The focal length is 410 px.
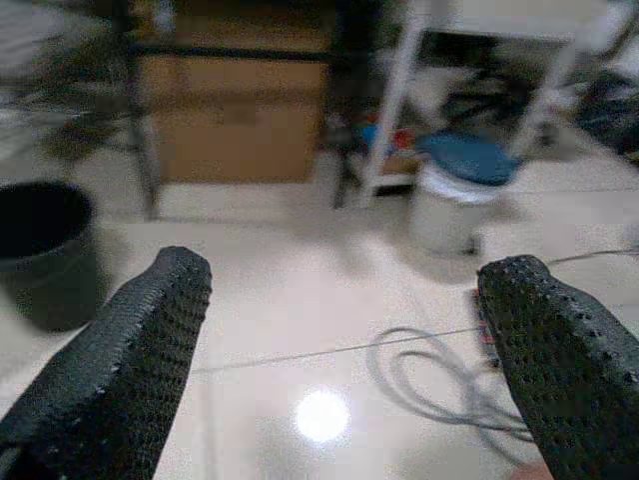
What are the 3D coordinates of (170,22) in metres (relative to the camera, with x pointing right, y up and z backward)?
(-0.349, 0.504, -0.945)

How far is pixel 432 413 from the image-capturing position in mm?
873

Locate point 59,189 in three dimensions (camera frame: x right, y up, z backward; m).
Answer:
(-0.561, 0.103, -0.871)

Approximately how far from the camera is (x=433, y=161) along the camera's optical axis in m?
1.064

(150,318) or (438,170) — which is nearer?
(150,318)

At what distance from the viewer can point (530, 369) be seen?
8.0 cm

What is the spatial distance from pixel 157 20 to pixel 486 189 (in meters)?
0.888

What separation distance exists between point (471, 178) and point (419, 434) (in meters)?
0.608

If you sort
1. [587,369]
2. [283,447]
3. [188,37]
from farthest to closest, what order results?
[188,37] → [283,447] → [587,369]

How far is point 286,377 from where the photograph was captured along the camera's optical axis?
881mm

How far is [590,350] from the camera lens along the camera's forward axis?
6.4 centimetres

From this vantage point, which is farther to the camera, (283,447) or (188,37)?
(188,37)

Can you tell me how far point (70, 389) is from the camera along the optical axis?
0.055m

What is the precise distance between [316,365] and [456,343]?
0.363 m

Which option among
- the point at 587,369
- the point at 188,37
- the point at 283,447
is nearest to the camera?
the point at 587,369

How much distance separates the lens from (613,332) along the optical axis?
0.216 ft

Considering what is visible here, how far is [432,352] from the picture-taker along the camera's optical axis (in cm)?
97.7

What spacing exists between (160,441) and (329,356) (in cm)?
89.1

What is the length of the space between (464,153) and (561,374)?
1.092m

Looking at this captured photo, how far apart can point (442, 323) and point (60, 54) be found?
1.176 metres

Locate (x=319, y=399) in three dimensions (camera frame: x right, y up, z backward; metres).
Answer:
(0.001, -0.344, -0.854)

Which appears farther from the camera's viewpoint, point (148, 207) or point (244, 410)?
point (148, 207)

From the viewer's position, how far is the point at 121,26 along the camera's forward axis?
0.872 m
